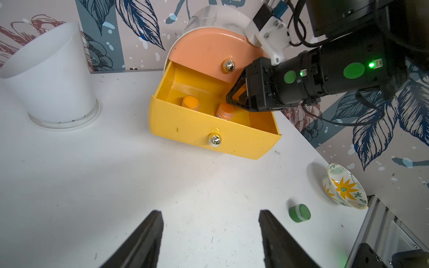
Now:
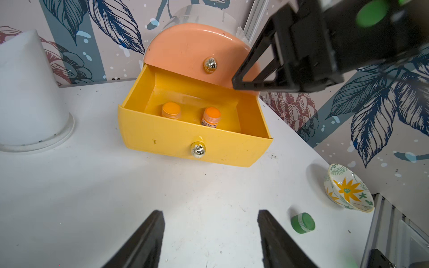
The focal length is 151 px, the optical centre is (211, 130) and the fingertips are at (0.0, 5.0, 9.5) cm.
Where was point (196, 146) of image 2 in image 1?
[214, 137]
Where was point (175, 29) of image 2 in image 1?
[200, 32]
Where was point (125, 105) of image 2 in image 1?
[157, 95]
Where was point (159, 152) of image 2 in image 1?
[179, 139]
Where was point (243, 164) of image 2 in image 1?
[252, 157]
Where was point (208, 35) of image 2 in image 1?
[228, 39]
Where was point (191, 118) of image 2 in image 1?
[208, 111]
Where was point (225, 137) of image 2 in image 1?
[239, 130]
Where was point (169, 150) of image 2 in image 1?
[188, 138]
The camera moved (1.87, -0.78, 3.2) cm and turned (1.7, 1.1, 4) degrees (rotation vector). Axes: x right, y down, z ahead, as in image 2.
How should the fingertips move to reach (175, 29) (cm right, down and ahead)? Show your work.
In image 1: (200, 32)
Lens distortion: small
Without the rotation = (200, 32) rotated by (-1.7, -1.1, -4) degrees = (191, 39)
Parallax in x = 191 - 175 = 16 px
Pixels from centre = 191 - 211 = -20 px
Depth = (focal length · move right - pixels from centre · move ahead) / parallax = (151 · 1.87 - (-20) · 3.2) / 16 = (282.37 - (-64)) / 16 = 346.37 / 16 = 21.6 cm
Right of the camera ≈ -5.1 cm
Down from the camera ≈ -13.6 cm
Offset = (right, down, depth) - fingertips = (-5.1, -13.6, 21.6) - (0.0, 5.0, 9.5) = (-5.1, -18.6, 12.1) cm
Between the fingers? no
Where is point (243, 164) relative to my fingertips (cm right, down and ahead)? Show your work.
In image 1: (252, 157)
Lens distortion: small
Without the rotation = (252, 157) rotated by (-1.7, -1.1, -4) degrees = (251, 159)
Parallax in x = 251 - 243 = 8 px, too small to triangulate
Estimated depth ≈ 26.7 cm
Right of the camera ≈ 5.7 cm
Down from the camera ≈ 5.6 cm
Offset = (right, down, depth) - fingertips = (5.7, 5.6, 26.7) - (0.0, 5.0, 9.5) = (5.7, 0.6, 17.2) cm
Between the fingers? no
